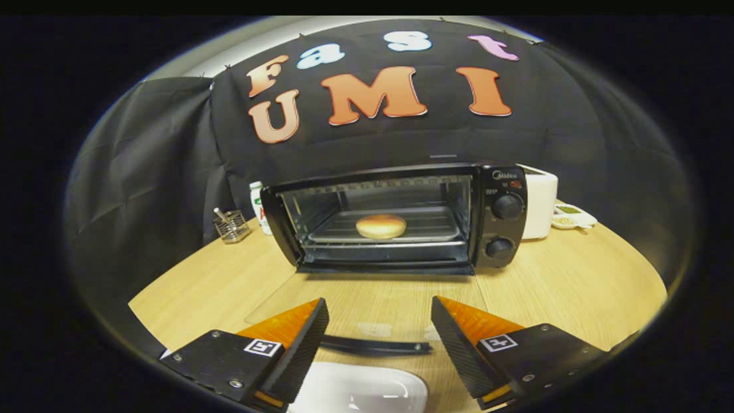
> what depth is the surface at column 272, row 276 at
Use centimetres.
36.5 centimetres
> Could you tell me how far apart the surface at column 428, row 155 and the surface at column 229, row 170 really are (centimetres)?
99.4 centimetres
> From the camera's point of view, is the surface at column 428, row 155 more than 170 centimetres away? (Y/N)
N
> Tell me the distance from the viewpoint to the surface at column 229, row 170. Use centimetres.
98.7 centimetres
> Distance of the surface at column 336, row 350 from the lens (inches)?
7.3 inches
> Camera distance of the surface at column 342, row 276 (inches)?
13.1 inches
